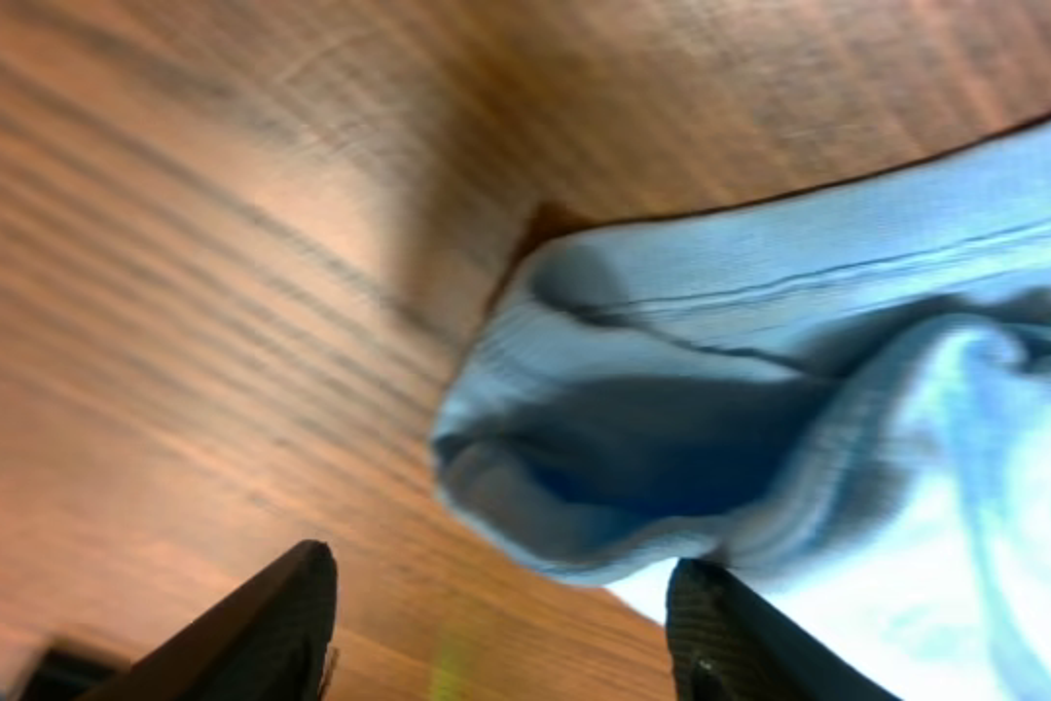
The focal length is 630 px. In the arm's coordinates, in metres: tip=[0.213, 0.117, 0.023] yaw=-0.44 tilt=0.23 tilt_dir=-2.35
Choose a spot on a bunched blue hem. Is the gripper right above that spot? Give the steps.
Bunched blue hem: at (660, 429)
Going straight down, the gripper lands at: (513, 446)
Error right in the picture ≈ 0.027 m
Error up in the picture ≈ 0.005 m
Picture right, in the arm's axes = (cos(yaw), sin(yaw)) = (cos(-0.44), sin(-0.44)) = (0.905, -0.426)
Picture up, in the arm's axes = (-sin(yaw), cos(yaw)) = (0.426, 0.905)
Move = error right * picture right + error up * picture up = 0.027 * (0.905, -0.426) + 0.005 * (0.426, 0.905) = (0.027, -0.007) m
Goal = tip + move = (0.213, 0.117) + (0.027, -0.007) = (0.240, 0.110) m
Distance to move = sqrt(0.027^2 + (-0.007)^2) = 0.028 m
Lined up (within 0.02 m)? 0.028 >= 0.02, so no
